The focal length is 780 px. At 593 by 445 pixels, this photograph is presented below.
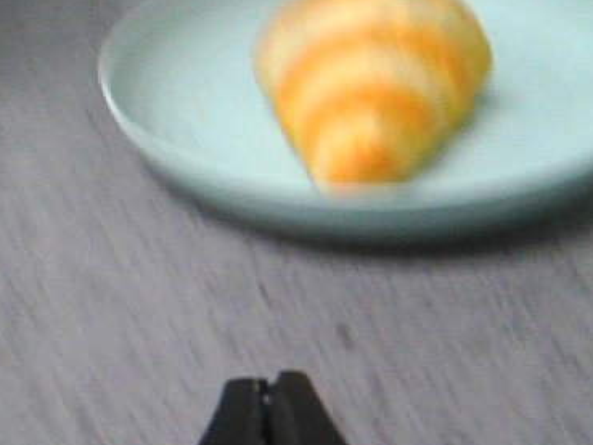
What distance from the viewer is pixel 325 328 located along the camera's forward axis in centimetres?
21.5

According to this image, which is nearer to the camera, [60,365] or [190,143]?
[60,365]

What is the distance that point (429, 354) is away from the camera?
8.02 inches

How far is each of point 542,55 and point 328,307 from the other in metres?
0.16

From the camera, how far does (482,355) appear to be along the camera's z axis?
0.662ft

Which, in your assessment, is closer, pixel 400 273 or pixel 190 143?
pixel 400 273

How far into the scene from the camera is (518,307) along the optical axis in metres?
0.22

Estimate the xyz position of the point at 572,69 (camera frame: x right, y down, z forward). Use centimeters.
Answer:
(10.7, -5.9, 31.0)

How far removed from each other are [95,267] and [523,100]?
0.17 meters

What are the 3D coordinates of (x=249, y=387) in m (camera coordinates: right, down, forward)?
(-0.006, 0.023, 0.108)

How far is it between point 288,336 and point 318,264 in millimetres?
32

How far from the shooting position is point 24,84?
14.06 inches

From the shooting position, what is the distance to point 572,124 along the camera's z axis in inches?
11.10

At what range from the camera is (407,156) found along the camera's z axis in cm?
25.2

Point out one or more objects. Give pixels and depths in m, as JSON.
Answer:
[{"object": "bread", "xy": [373, 66], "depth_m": 0.253}, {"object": "pale green plate", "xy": [574, 142], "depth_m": 0.273}]

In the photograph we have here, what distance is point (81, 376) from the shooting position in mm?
205

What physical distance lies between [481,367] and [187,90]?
0.18 meters

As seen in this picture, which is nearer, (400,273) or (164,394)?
(164,394)
